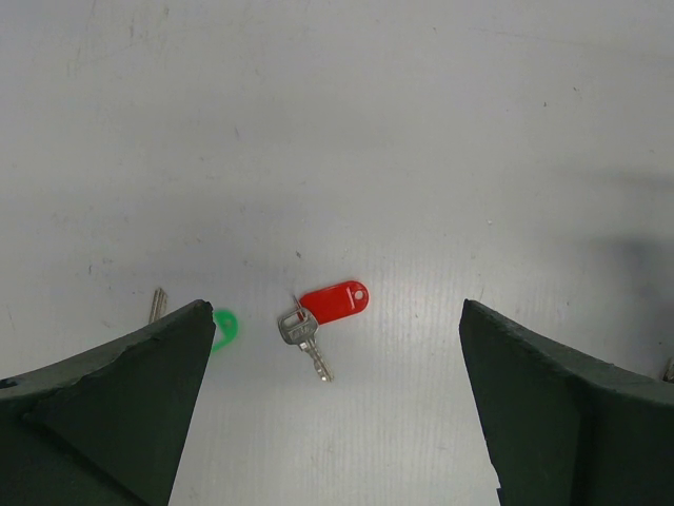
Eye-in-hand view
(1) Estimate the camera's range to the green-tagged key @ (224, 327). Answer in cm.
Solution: The green-tagged key @ (224, 327) sits 26.7 centimeters from the camera.
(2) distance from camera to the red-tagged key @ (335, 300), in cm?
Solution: Along the camera's viewing axis, the red-tagged key @ (335, 300) is 27.2 centimeters out.
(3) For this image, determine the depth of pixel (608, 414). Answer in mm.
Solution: The camera sees pixel (608, 414) at a depth of 67 millimeters.
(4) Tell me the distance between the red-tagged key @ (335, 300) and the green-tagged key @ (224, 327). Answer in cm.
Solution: The distance separating the red-tagged key @ (335, 300) and the green-tagged key @ (224, 327) is roughly 7.4 centimeters.
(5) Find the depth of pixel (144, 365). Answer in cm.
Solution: The distance from the camera to pixel (144, 365) is 9.6 centimeters.
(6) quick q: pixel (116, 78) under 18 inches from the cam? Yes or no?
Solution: Yes.
